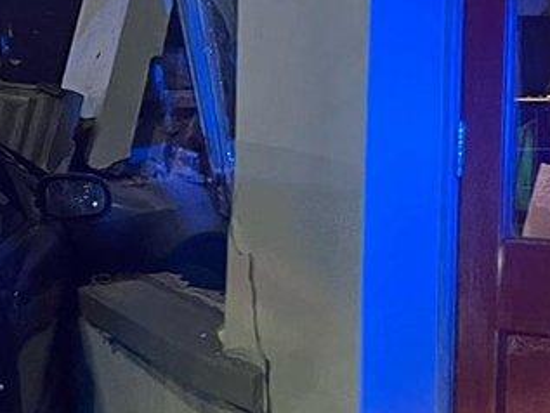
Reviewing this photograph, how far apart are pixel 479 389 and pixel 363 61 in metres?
0.78

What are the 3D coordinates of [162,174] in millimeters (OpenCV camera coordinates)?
(-521, -150, 6721)

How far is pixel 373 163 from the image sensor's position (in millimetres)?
3261

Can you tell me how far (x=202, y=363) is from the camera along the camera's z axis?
3.88 meters

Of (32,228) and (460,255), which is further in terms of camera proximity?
(32,228)

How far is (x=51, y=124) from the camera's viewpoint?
708 centimetres

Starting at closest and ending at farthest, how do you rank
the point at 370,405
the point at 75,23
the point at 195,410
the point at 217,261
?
the point at 370,405, the point at 195,410, the point at 217,261, the point at 75,23

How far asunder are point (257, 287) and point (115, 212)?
7.00 ft

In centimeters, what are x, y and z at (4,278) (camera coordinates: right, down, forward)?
(-91, 24, 482)

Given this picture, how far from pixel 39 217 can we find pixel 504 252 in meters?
2.48

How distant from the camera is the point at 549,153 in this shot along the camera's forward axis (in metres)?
3.39

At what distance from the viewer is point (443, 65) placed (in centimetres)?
334

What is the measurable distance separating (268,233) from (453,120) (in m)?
0.60

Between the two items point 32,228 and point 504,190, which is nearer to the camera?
point 504,190

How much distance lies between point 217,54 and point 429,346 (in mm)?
1988

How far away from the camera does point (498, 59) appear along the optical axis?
3.32 m

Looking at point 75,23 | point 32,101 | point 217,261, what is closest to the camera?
point 217,261

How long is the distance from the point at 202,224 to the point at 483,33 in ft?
7.86

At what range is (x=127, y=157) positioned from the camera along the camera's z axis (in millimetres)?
7304

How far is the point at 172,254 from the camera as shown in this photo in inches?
217

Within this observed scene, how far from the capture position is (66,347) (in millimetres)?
5135

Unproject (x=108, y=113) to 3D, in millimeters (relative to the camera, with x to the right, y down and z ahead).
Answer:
(-828, -465, 7220)

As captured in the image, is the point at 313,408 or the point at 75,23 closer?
the point at 313,408
